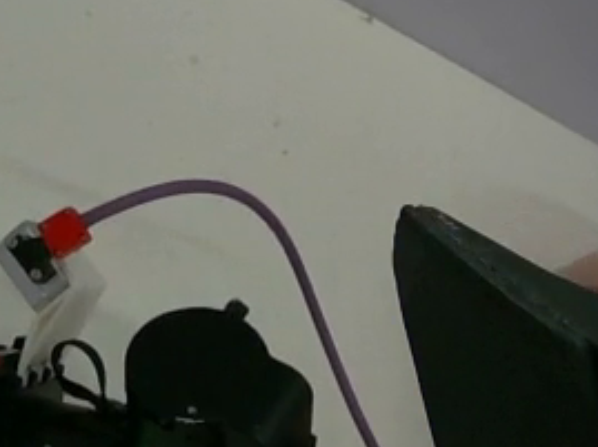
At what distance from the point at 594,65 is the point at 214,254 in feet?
1.64

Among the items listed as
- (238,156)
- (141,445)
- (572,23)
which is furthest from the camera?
(572,23)

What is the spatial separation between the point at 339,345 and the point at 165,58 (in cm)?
25.9

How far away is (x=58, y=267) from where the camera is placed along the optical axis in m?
0.38

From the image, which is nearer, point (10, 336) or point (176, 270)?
point (10, 336)

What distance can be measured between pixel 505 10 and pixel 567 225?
9.07 inches

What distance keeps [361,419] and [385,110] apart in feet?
0.98

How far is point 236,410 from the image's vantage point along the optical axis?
307 mm

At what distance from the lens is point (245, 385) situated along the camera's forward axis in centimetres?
31.6

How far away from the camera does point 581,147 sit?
39.94 inches

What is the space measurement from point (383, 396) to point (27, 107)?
0.34m

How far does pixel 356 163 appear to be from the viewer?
2.531 ft

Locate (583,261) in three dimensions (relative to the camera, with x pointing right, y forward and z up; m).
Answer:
(0.240, 0.796, -0.030)

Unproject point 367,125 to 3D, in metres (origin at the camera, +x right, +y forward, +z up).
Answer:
(0.060, 0.799, 0.089)

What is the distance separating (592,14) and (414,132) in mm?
211

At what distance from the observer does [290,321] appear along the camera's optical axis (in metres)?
0.66

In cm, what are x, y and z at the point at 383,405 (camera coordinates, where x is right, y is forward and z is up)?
(6.1, 69.0, -13.6)

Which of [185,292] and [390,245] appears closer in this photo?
[185,292]

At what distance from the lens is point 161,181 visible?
633 mm

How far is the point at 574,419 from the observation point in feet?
0.31

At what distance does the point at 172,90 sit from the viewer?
671mm

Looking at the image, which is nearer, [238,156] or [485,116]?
[238,156]

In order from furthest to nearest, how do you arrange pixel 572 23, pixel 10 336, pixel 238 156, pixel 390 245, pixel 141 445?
pixel 572 23, pixel 390 245, pixel 238 156, pixel 10 336, pixel 141 445
